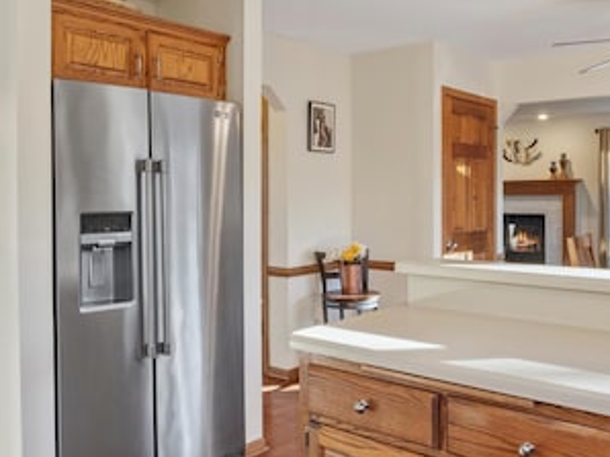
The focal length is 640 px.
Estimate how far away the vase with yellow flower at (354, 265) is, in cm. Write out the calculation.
Edge pixels: (353, 241), (354, 296)
Real size: about 38.4 cm
Apparent size = sqrt((354 - 353)^2 + (296 - 241)^2) = 55 px
Distance from the camera = focal length * real size / apparent size = 640 * 38.4 / 55 = 446.8 cm
